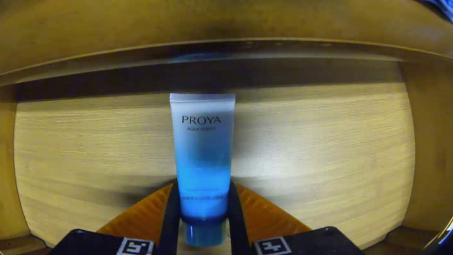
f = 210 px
How wide should I open the fingers to get around the tube?
Approx. 1.2 inches.
